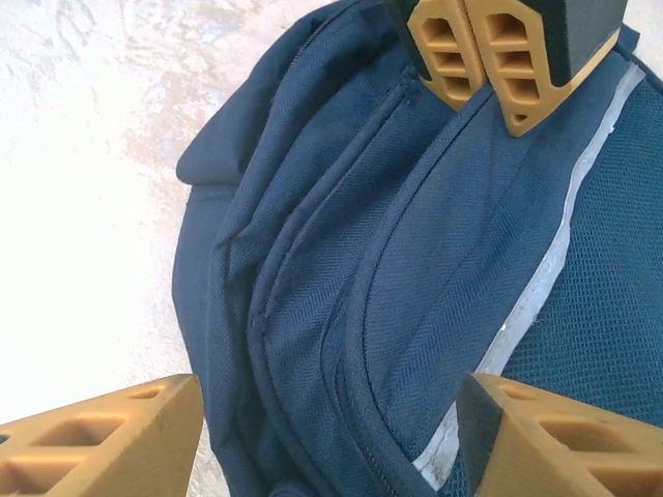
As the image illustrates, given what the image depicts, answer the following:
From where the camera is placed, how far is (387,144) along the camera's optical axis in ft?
0.452

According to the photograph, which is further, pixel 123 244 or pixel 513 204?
pixel 123 244

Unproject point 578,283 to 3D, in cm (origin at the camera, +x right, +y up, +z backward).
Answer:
(8.7, -1.3, -14.1)

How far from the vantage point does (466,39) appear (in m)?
0.116

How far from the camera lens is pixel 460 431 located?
0.095 metres

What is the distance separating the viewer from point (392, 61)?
16.0cm

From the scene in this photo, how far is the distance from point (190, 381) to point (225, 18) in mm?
260

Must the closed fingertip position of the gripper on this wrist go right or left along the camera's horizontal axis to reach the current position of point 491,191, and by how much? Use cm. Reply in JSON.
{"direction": "right", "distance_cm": 5.5}

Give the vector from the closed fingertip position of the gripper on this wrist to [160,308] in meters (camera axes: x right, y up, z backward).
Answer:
(-0.081, 0.004, -0.099)

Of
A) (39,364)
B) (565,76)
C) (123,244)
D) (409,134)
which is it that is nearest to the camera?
(565,76)

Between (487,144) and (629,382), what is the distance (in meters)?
0.090

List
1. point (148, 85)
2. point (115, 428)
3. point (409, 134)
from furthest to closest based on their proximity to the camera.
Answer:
point (148, 85), point (409, 134), point (115, 428)

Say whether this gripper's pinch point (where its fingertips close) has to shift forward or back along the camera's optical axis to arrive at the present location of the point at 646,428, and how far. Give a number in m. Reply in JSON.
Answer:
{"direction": "back", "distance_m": 0.026}

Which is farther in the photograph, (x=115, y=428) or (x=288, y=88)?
(x=288, y=88)

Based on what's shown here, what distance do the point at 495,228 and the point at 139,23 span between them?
0.249 meters

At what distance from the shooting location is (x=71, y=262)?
192mm

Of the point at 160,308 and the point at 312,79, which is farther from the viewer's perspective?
the point at 160,308

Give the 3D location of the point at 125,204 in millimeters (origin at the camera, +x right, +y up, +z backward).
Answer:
(-104, 21, -208)

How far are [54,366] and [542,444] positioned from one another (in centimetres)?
19.0

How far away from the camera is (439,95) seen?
0.478 feet

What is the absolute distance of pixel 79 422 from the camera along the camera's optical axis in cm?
7.1

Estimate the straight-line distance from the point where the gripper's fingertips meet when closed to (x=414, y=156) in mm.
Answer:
88

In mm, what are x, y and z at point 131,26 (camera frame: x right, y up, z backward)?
(-123, 136, -251)

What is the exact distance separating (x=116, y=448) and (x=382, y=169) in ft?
0.359

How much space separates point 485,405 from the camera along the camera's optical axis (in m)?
0.080

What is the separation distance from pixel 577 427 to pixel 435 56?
11.1 cm

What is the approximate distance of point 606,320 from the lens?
0.138 metres
